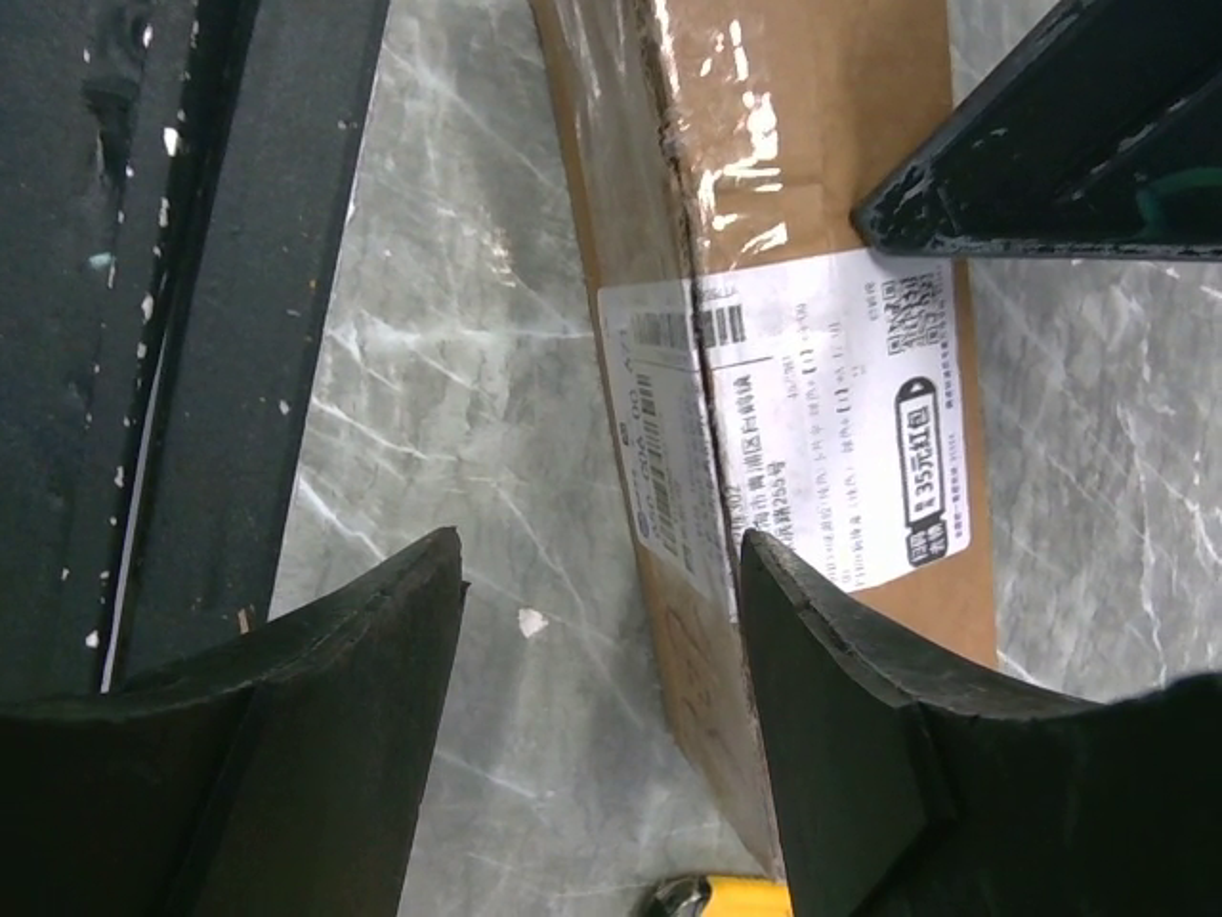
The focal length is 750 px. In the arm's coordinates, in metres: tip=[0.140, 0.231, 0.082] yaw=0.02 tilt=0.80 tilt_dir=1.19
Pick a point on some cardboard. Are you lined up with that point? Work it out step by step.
Cardboard: at (697, 180)
Spot straight below the gripper: (515, 482)
Gap right in the image ≈ 0.020 m
Gap up in the image ≈ 0.071 m
Image right, in the arm's axes = (cos(yaw), sin(yaw)) = (cos(0.02), sin(0.02)) = (1.000, 0.020)
Image up, in the arm's axes = (-sin(yaw), cos(yaw)) = (-0.020, 1.000)
Move = gap right * image right + gap up * image up = 0.020 * (1.000, 0.020) + 0.071 * (-0.020, 1.000) = (0.019, 0.071) m
New position = tip + move = (0.140, 0.231) + (0.019, 0.071) = (0.159, 0.302) m
Length of the move = sqrt(0.019^2 + 0.071^2) = 0.073 m
Lined up (within 0.02 m)? 0.073 >= 0.02, so no
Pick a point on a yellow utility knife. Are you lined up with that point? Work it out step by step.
Yellow utility knife: at (715, 889)
Spot straight below the gripper: (515, 482)
Gap right in the image ≈ 0.063 m
Gap up in the image ≈ -0.144 m
Image right, in the arm's axes = (cos(yaw), sin(yaw)) = (cos(0.02), sin(0.02)) = (1.000, 0.020)
Image up, in the arm's axes = (-sin(yaw), cos(yaw)) = (-0.020, 1.000)
Move = gap right * image right + gap up * image up = 0.063 * (1.000, 0.020) + (-0.144) * (-0.020, 1.000) = (0.066, -0.143) m
New position = tip + move = (0.140, 0.231) + (0.066, -0.143) = (0.206, 0.088) m
Length of the move = sqrt(0.066^2 + (-0.143)^2) = 0.157 m
Lined up (within 0.02 m)? 0.157 >= 0.02, so no
